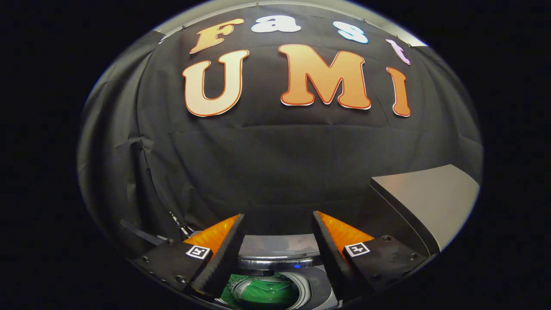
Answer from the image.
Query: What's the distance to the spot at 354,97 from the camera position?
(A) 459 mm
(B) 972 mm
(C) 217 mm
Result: (A) 459 mm
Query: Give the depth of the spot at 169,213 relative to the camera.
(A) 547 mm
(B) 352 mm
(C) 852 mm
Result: (A) 547 mm
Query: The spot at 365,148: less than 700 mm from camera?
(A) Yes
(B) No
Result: (A) Yes
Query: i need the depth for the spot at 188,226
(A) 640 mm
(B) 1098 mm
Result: (A) 640 mm
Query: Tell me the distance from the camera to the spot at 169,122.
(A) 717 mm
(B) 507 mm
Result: (B) 507 mm
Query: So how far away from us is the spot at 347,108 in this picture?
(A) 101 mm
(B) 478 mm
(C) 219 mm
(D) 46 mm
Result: (B) 478 mm
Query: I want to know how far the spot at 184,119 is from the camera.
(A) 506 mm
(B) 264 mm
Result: (A) 506 mm
